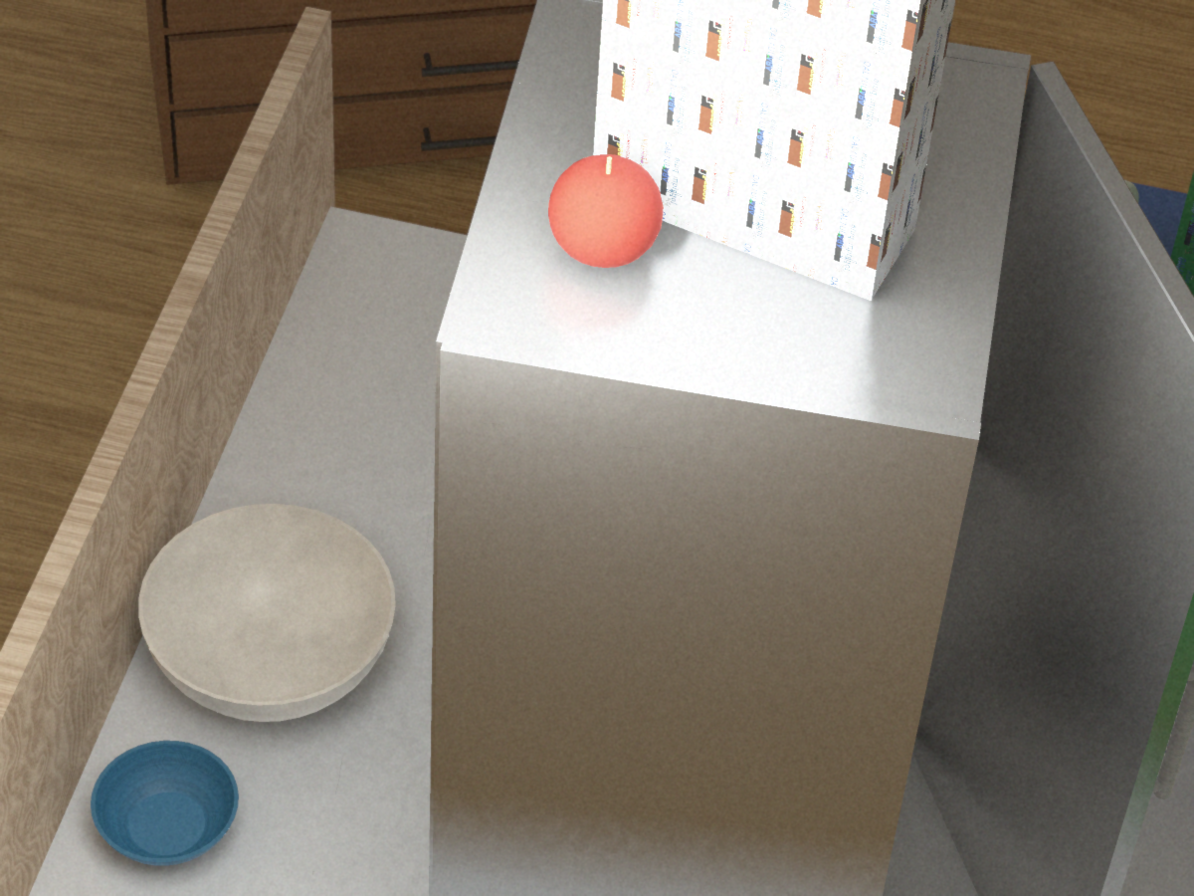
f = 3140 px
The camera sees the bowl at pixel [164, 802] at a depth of 2.19 m.
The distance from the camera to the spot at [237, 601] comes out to 2.30 m.
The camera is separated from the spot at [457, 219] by 3.87 m.
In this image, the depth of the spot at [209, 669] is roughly 2.26 m.
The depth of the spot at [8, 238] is 3.81 m.
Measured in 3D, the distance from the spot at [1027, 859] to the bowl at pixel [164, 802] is 0.60 m.
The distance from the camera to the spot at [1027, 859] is 2.06 m.
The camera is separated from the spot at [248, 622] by 2.29 m.
